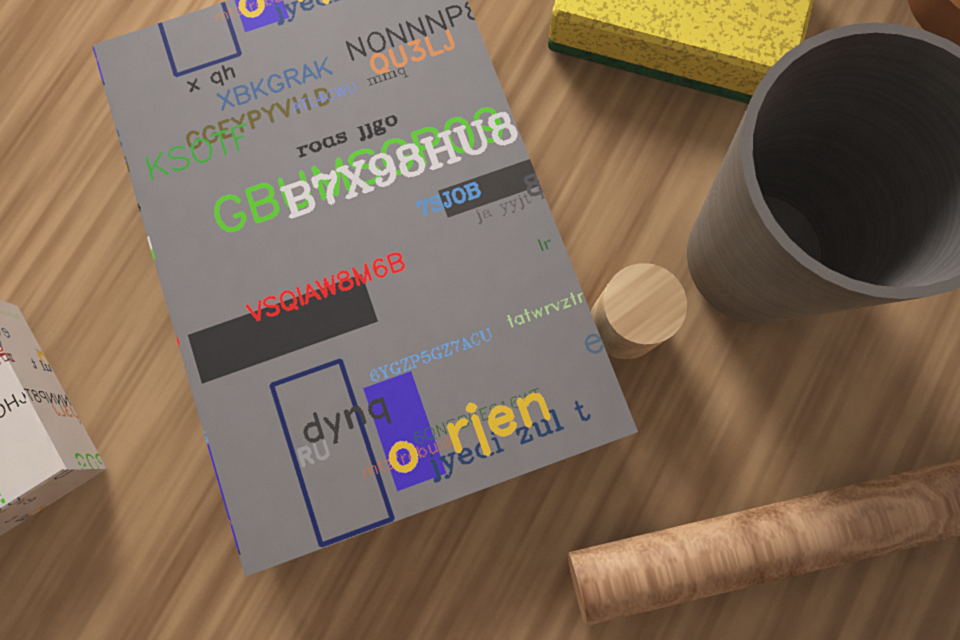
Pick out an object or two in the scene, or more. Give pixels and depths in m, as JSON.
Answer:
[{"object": "book", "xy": [353, 263], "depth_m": 0.263}, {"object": "cylinder", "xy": [639, 310], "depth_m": 0.252}]

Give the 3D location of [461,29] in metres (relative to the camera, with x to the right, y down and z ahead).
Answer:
(-0.007, -0.108, 0.279)

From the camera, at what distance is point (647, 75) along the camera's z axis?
1.006ft

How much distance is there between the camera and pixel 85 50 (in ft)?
1.029

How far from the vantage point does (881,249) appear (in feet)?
0.825

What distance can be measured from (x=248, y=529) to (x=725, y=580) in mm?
159

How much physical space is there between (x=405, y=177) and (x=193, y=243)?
3.09 inches

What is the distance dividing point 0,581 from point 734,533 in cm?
26.4

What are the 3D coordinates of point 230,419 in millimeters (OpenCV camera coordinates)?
(-84, 34, 253)

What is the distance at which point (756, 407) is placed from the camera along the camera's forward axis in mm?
284

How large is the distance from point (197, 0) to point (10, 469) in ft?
0.658

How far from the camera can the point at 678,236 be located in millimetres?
296

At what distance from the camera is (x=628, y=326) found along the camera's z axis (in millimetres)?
251

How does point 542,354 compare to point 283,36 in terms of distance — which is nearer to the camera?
point 542,354

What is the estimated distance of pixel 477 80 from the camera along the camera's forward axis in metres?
0.275

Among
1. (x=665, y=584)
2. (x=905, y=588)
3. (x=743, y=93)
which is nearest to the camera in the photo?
(x=665, y=584)

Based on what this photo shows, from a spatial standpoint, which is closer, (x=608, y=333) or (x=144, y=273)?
(x=608, y=333)

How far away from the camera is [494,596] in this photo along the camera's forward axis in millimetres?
272
